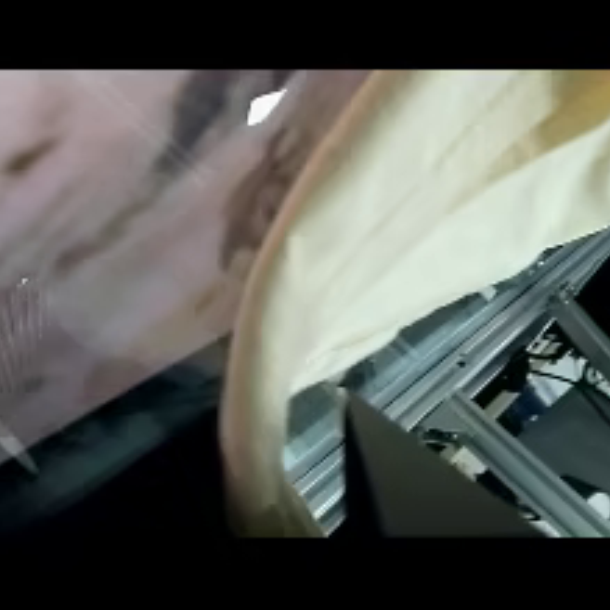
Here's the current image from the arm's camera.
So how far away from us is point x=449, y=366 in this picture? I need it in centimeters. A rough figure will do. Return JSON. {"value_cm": 47}
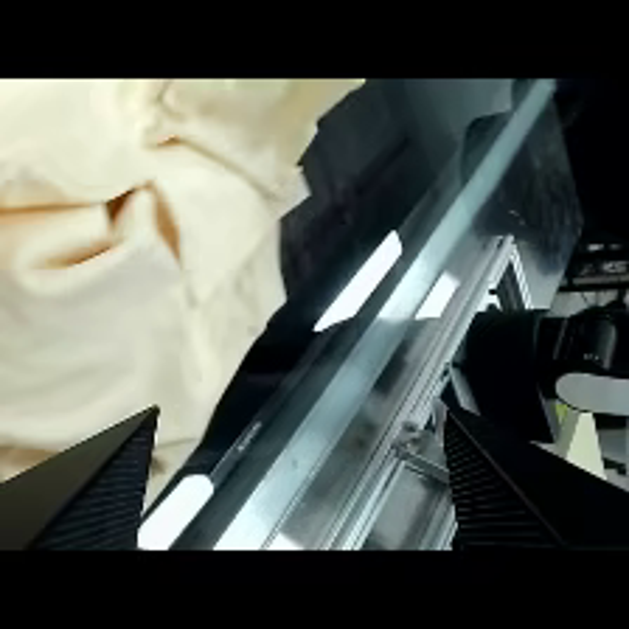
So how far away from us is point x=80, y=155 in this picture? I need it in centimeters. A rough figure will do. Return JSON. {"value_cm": 36}
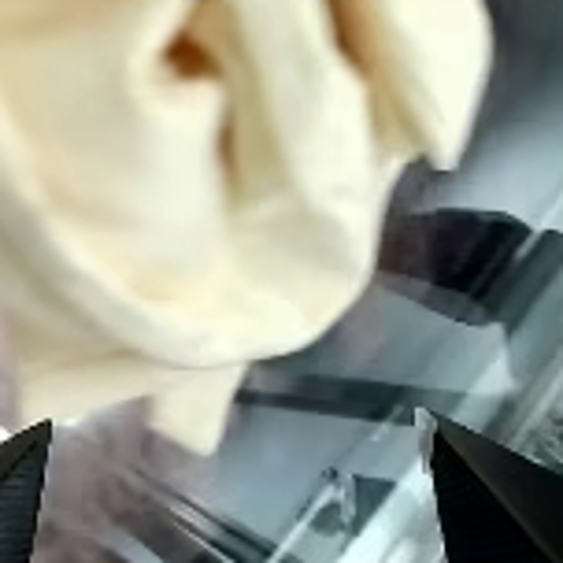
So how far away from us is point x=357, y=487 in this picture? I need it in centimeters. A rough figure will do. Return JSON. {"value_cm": 47}
